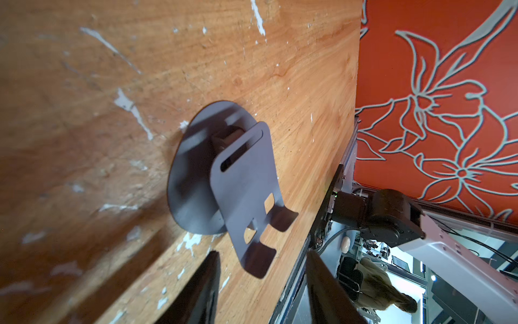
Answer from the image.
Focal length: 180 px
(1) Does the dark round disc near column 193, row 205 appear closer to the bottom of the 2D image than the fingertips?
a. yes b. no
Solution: b. no
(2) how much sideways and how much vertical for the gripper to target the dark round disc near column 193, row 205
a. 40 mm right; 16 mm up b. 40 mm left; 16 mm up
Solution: b. 40 mm left; 16 mm up
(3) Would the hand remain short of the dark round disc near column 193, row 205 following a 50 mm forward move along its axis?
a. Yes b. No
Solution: b. No
